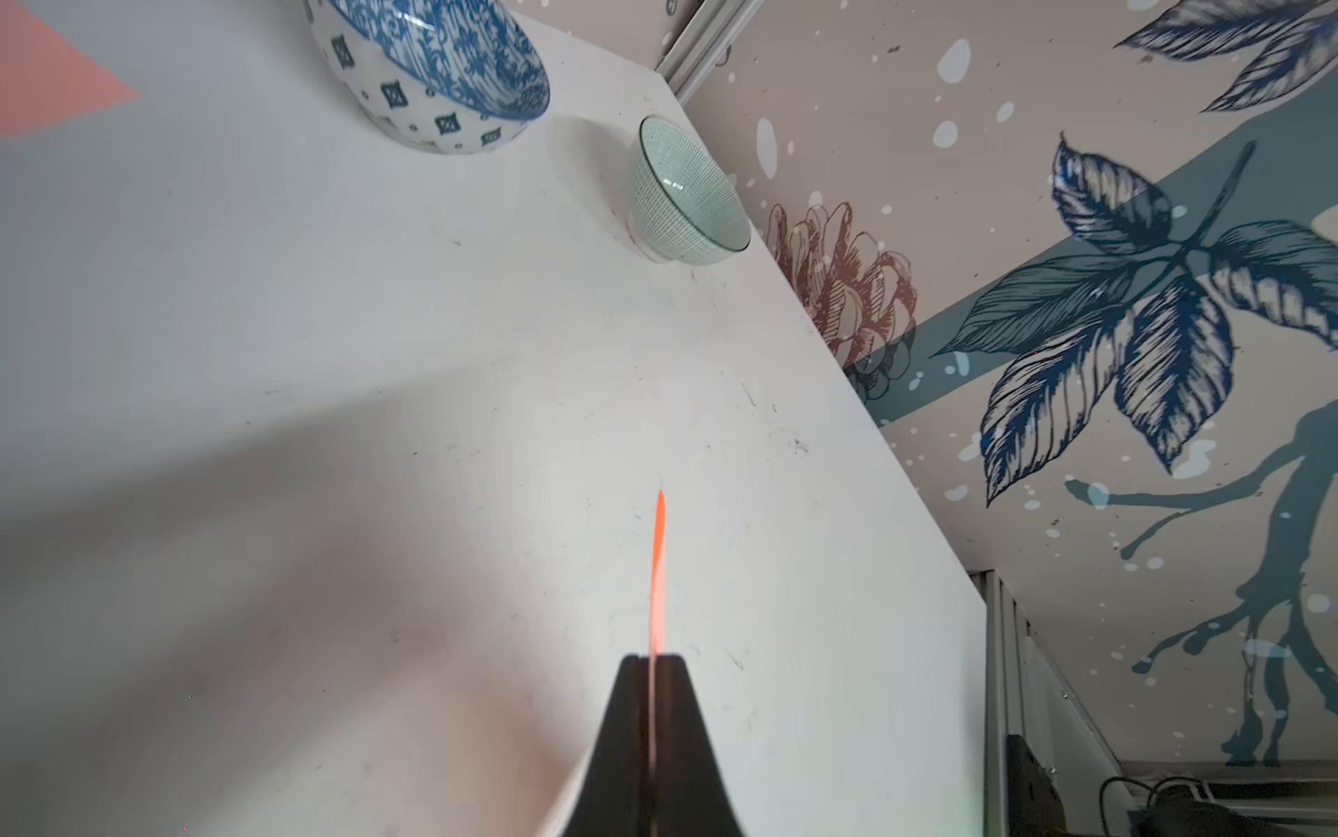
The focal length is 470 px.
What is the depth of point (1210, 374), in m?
0.446
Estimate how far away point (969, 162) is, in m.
0.495
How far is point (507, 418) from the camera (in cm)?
22.4
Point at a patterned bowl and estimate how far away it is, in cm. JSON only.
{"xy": [439, 65], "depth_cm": 27.7}
